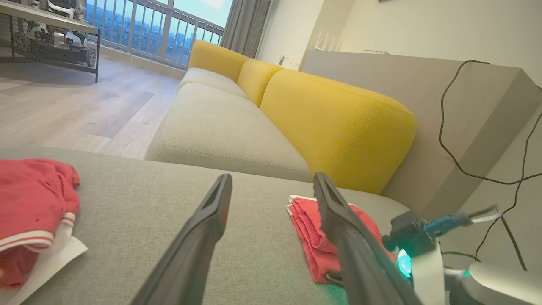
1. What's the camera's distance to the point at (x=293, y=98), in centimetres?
115.1
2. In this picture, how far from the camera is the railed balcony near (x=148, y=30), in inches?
122.0
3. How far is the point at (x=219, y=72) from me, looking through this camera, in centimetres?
258.1
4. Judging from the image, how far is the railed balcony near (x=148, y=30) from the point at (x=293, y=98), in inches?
124.3
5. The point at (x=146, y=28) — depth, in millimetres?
3083
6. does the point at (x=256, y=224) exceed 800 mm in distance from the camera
nope
